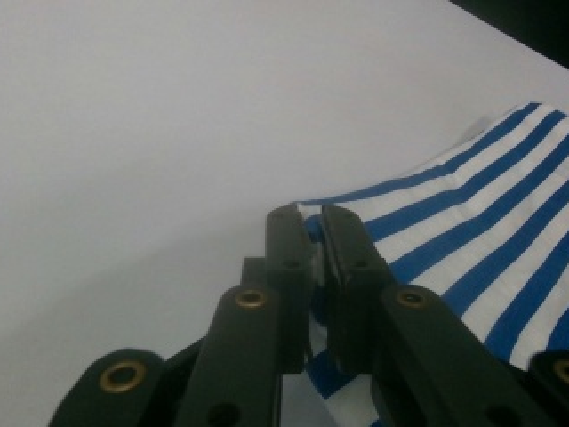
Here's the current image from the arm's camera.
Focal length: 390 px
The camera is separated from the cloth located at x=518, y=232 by 212 mm.
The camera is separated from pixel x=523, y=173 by 246 mm.
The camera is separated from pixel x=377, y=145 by 238 mm.
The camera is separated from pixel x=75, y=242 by 147 mm.
